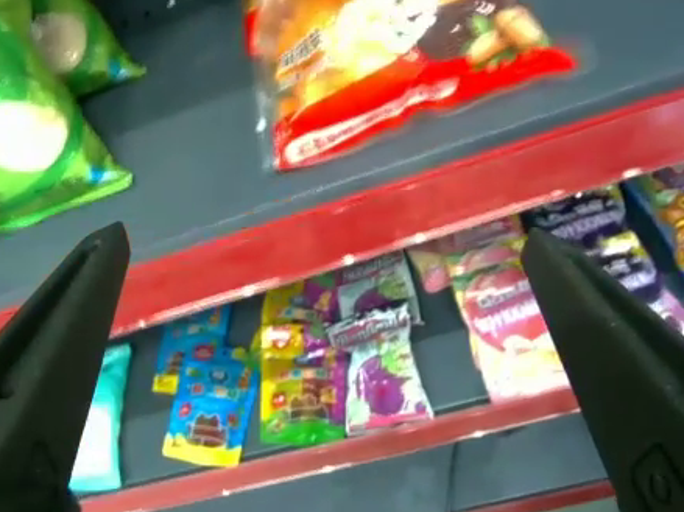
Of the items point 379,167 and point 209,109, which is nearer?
point 379,167

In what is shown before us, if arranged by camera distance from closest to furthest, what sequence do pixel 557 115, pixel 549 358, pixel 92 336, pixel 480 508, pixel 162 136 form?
pixel 92 336, pixel 557 115, pixel 162 136, pixel 549 358, pixel 480 508

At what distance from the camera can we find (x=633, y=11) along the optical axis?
331mm

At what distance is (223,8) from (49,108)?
20.1 centimetres

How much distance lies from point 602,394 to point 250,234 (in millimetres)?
228

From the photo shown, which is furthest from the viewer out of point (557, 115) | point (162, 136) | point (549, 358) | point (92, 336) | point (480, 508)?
point (480, 508)

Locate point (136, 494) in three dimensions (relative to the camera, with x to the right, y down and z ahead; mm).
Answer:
(-276, 320, 660)

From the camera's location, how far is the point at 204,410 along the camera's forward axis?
2.192 ft

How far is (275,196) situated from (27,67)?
19.8 cm

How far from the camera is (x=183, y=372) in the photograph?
692mm

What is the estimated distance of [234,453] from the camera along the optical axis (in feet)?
2.105

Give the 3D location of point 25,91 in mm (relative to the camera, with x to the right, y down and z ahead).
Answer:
(-211, -110, 326)

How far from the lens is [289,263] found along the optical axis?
1.011ft

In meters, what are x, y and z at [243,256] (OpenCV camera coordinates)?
(-0.060, 0.001, 0.307)

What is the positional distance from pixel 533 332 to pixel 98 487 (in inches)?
23.03

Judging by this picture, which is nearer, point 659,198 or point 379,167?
point 379,167

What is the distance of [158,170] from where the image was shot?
0.359m

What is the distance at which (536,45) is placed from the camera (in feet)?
1.003

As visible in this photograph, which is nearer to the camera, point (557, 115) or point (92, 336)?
point (92, 336)

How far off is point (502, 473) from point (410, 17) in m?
0.840

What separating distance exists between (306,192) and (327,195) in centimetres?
1.4

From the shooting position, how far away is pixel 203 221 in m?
0.316

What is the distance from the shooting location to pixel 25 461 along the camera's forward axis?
0.071 meters
